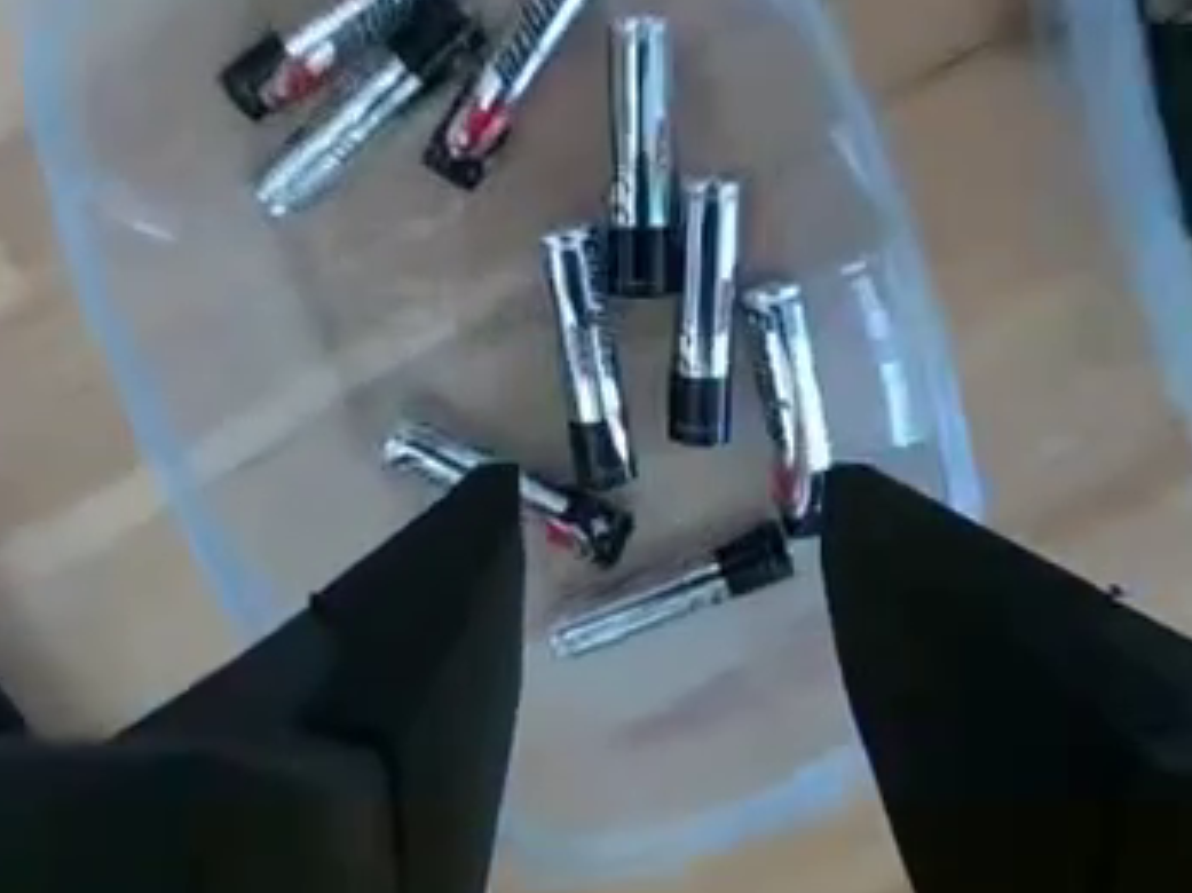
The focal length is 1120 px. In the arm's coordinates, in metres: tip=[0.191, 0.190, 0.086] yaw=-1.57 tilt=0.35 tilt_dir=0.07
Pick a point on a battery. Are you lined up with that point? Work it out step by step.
Battery: pixel (286, 63)
Where the gripper would land: (657, 440)
Offset right in the image ≈ -0.059 m
Offset up in the image ≈ 0.061 m
Image right, in the arm's axes = (cos(yaw), sin(yaw)) = (cos(-1.57), sin(-1.57)) = (0.001, -1.000)
Image up, in the arm's axes = (-sin(yaw), cos(yaw)) = (1.000, 0.001)
Move = offset right · image right + offset up · image up = -0.059 · (0.001, -1.000) + 0.061 · (1.000, 0.001) = (0.061, 0.059) m
Goal = tip + move = (0.191, 0.190) + (0.061, 0.059) = (0.252, 0.249) m
Distance to move = √(0.061² + 0.059²) = 0.085 m
Lined up (within 0.02 m)? 0.085 ≥ 0.02, so no
